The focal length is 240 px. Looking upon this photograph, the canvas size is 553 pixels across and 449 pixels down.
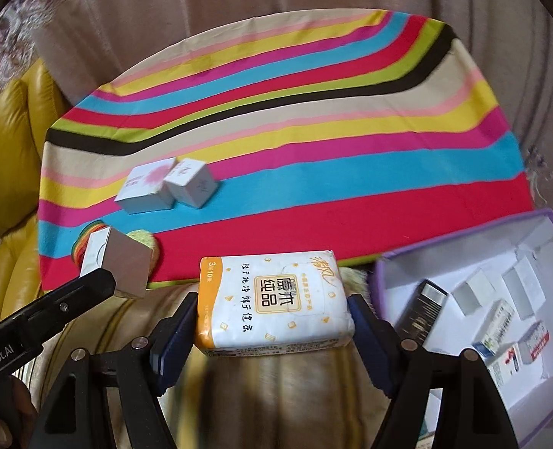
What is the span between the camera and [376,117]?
305mm

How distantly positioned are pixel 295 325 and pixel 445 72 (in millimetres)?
451

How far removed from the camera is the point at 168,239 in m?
0.246

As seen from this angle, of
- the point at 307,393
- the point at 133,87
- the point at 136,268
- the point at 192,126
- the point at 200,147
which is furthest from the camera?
the point at 133,87

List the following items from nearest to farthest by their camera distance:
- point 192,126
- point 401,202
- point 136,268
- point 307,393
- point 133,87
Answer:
point 307,393 < point 136,268 < point 401,202 < point 192,126 < point 133,87

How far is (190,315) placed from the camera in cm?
9.3

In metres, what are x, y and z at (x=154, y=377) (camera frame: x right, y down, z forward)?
(-0.041, 0.051, 0.058)

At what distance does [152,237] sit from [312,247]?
17.2cm

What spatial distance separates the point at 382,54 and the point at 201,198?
1.577ft

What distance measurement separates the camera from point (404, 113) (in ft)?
0.991

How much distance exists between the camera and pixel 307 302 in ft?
0.332

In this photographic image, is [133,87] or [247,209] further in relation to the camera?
[133,87]

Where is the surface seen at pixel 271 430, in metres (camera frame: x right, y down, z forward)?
(-0.002, 0.097, 0.080)

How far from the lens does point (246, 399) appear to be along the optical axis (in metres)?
0.093

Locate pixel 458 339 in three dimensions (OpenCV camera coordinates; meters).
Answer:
(0.225, 0.139, 0.198)

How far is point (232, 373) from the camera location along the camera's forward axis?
103mm

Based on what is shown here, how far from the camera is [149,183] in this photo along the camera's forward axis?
264 millimetres

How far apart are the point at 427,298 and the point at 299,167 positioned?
0.209m

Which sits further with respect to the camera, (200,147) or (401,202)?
(200,147)

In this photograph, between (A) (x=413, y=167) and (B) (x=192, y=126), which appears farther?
(B) (x=192, y=126)

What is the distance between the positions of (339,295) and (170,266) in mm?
184

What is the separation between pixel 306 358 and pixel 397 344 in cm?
5.6

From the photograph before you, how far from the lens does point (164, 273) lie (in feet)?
0.721
